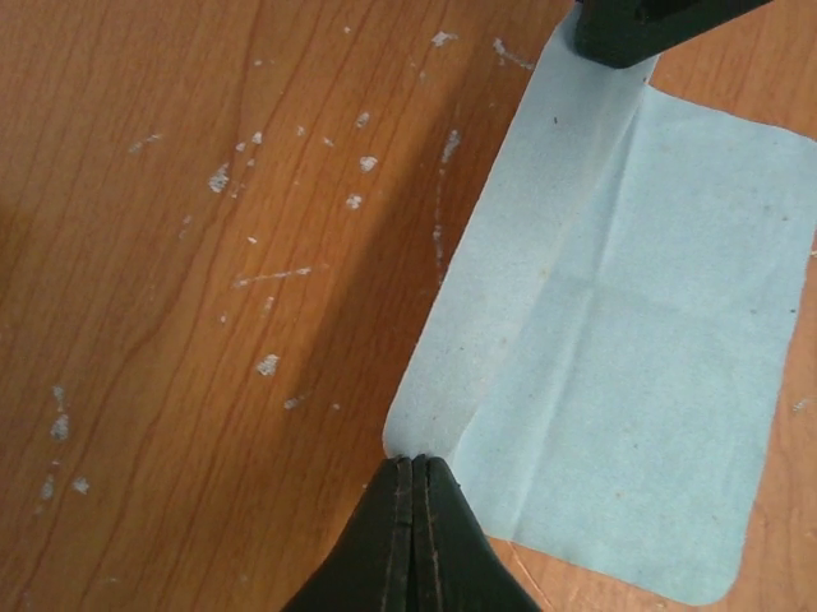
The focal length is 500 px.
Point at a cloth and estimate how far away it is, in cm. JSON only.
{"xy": [626, 344], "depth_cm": 13.7}
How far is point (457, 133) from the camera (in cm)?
14.6
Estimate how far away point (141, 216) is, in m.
0.144
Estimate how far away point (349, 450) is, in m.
0.135
